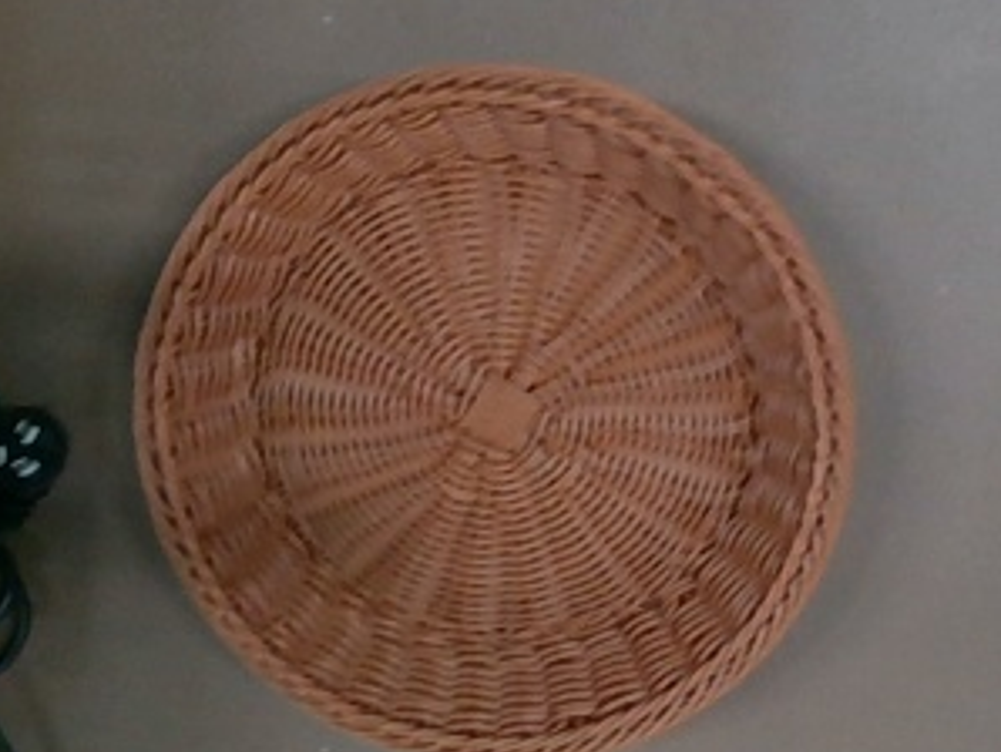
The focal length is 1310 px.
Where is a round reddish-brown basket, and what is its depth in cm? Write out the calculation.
Pixel: (495, 374)
Opposite edges: (136, 416), (851, 416)
Apparent span = 851 − 136 = 715 px
Real span ≈ 29.0 cm
Distance = focal length × real span ÷ apparent span = 1310 × 29.0 ÷ 715 = 53.1 cm
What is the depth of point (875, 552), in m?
0.589
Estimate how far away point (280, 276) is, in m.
0.549
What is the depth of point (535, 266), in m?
0.549
